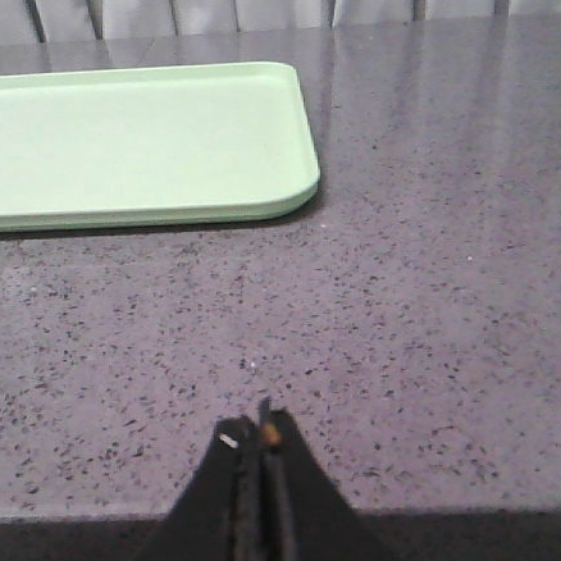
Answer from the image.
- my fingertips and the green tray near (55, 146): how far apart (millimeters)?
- The green tray near (55, 146) is 342 millimeters away.
